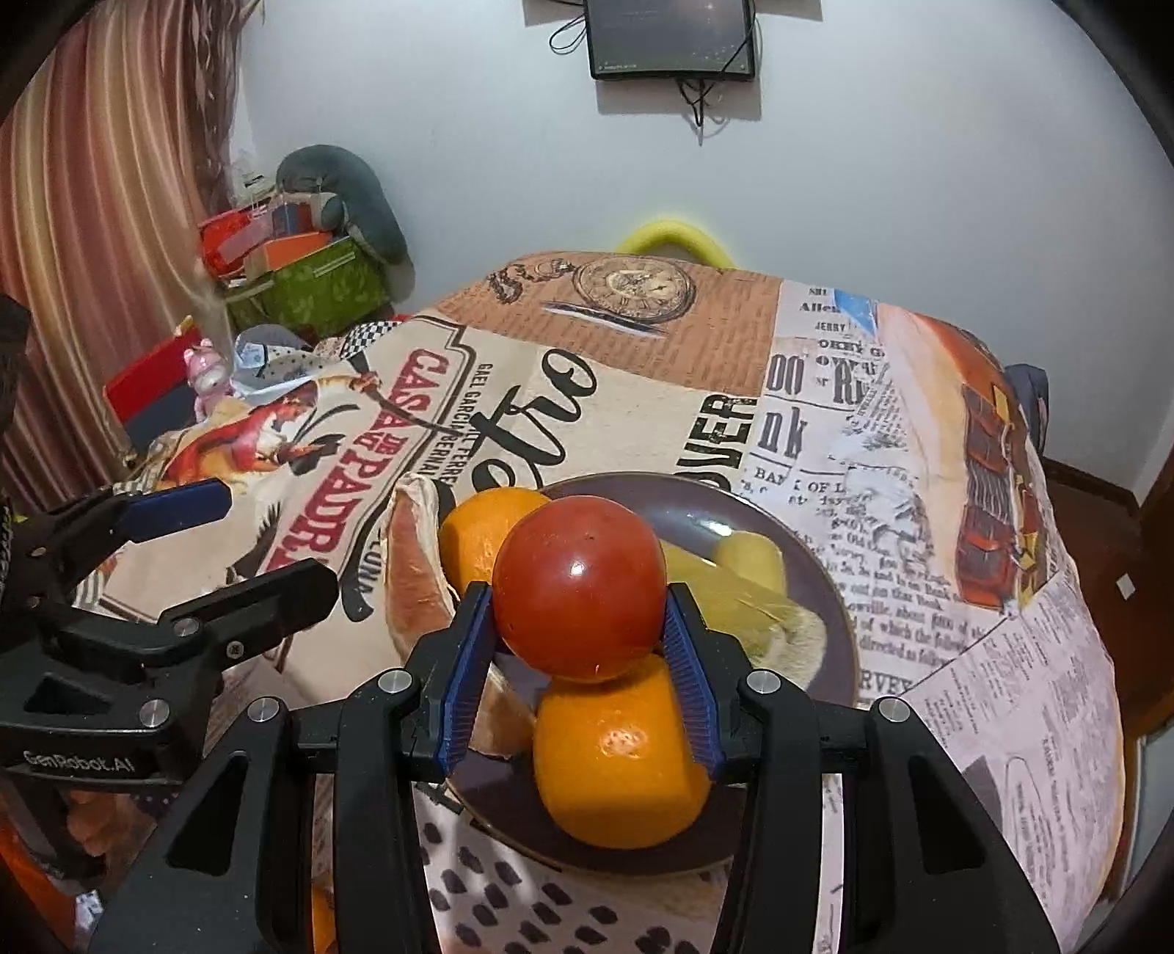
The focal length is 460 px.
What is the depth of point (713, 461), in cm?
28.5
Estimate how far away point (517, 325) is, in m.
0.413
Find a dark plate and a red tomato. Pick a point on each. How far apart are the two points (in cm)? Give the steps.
Dark plate: at (690, 514), depth ≈ 23.2 cm
Red tomato: at (580, 581), depth ≈ 10.1 cm
Difference across the image ≈ 6.0 cm
Depth difference = 23.2 − 10.1 = 13.1 cm
Straight-line distance = √(difference across the image² + depth difference²) = √(6.0² + 13.1²) = 14.4 cm
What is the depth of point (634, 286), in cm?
44.9
